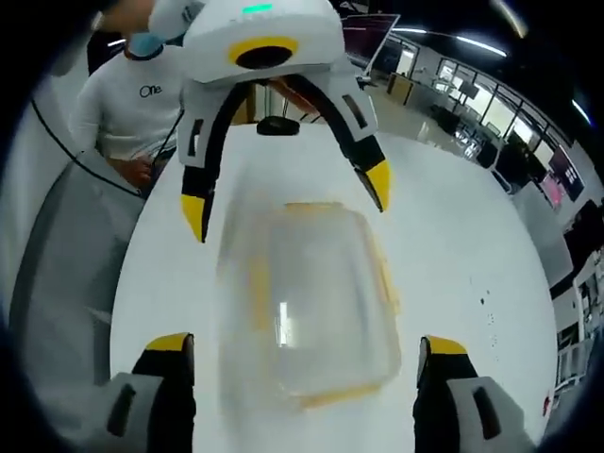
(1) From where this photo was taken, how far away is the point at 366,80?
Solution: 395 millimeters or so.
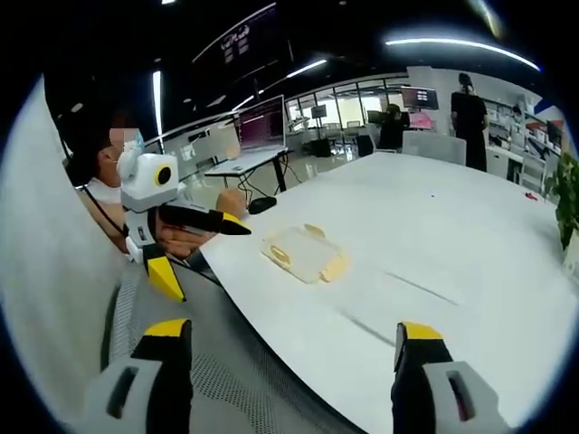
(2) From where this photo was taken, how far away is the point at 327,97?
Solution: 4168 millimeters or so.
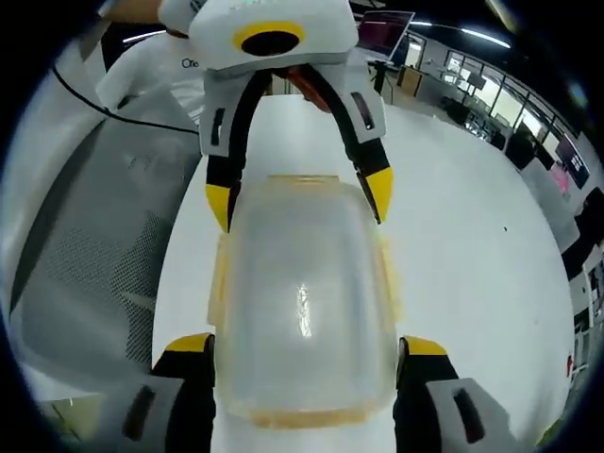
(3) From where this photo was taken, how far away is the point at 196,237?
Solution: 216 millimeters or so.
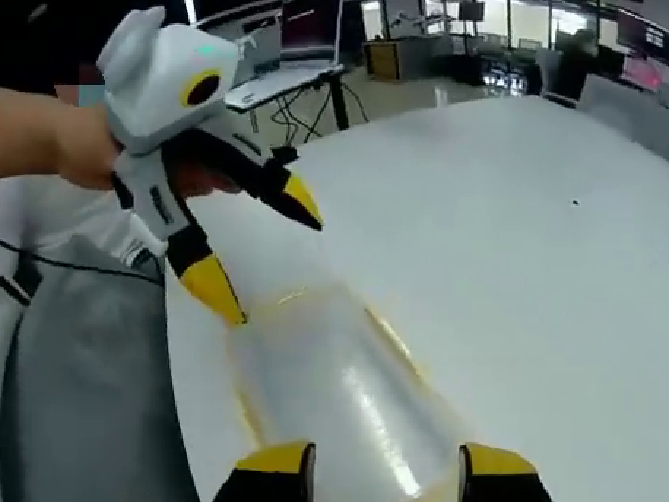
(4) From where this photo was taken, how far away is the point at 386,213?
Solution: 416 millimeters or so.
